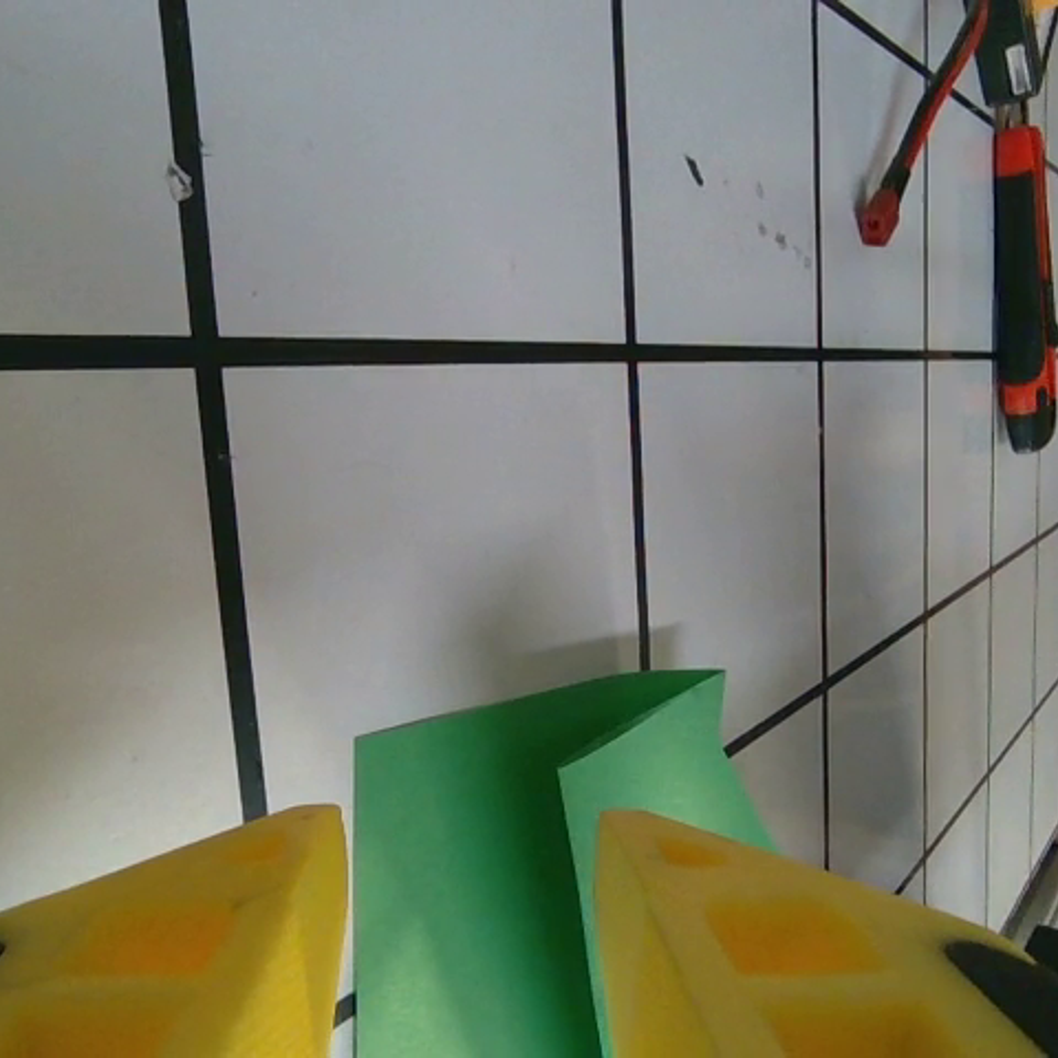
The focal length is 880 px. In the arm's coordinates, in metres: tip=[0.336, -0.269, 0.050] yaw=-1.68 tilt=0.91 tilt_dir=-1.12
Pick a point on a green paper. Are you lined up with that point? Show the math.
Green paper: pixel (470, 926)
Going straight down, the gripper lands at: (254, 775)
Error right in the image ≈ 0.044 m
Error up in the image ≈ -0.036 m
Image right, in the arm's axes = (cos(yaw), sin(yaw)) = (cos(-1.68), sin(-1.68)) = (-0.109, -0.994)
Image up, in the arm's axes = (-sin(yaw), cos(yaw)) = (0.994, -0.109)
Move = error right · image right + error up · image up = 0.044 · (-0.109, -0.994) + (-0.036) · (0.994, -0.109) = (-0.041, -0.040) m
New position = tip + move = (0.336, -0.269) + (-0.041, -0.040) = (0.295, -0.309) m
Length of the move = √((-0.041)² + (-0.040)²) = 0.057 m
Lined up (within 0.02 m)? 0.057 ≥ 0.02, so no
